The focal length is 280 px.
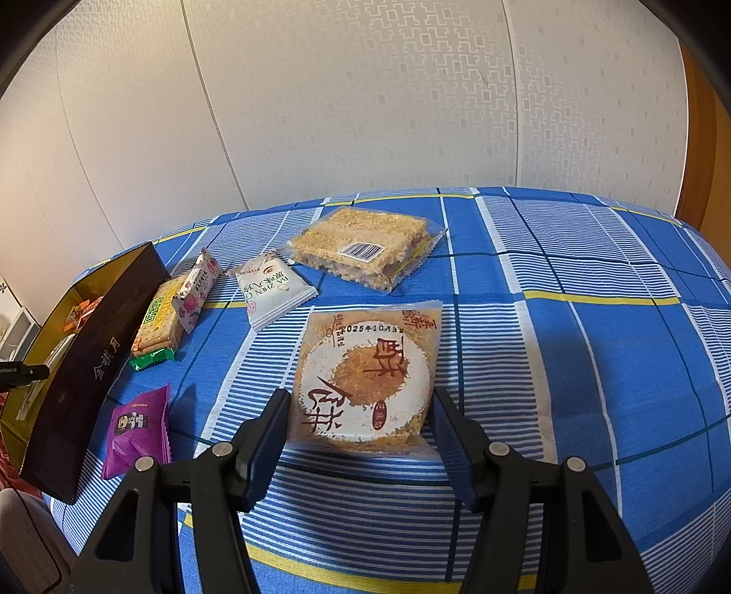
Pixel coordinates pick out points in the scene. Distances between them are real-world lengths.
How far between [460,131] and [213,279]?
1.047 ft

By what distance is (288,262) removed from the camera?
0.772ft

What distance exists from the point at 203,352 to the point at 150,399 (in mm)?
57

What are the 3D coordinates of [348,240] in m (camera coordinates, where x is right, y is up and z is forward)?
(-0.008, 0.057, 0.199)

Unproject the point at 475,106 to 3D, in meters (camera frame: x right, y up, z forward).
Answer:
(0.135, 0.249, 0.238)

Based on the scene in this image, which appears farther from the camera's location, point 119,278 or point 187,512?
point 119,278

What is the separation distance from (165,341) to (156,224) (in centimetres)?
39.6

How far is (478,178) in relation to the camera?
30.6 cm

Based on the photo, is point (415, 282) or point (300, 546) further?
point (415, 282)

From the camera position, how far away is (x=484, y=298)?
16.2 cm

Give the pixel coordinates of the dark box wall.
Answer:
(92,365)

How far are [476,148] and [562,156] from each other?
125 millimetres

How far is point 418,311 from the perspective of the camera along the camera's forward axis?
14.3cm

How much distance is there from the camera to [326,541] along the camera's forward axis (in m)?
0.09

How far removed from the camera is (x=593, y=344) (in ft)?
0.39

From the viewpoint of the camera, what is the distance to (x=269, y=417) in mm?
94

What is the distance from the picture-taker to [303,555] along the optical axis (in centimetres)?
8.3

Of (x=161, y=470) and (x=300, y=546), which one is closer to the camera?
(x=161, y=470)
